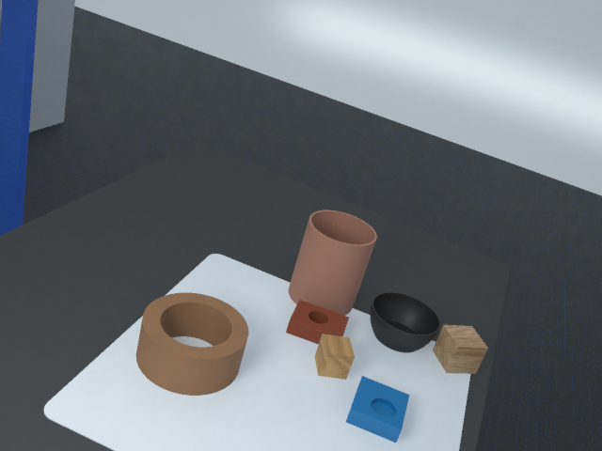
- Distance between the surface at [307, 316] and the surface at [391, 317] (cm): 13.5
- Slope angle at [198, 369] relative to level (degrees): 90
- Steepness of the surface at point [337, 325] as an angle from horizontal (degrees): 0
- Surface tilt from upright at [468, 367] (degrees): 0
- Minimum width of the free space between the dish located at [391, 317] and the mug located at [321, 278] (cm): 2.5
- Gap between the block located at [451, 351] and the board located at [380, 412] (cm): 10.1
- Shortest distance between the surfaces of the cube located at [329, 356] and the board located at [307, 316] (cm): 1.6
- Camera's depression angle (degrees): 26
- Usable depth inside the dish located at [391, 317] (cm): 3.7
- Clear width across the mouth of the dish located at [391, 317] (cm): 8.7
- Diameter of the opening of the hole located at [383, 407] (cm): 2.8
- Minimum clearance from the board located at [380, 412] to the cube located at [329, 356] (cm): 1.6
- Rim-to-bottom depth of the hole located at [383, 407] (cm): 0.6
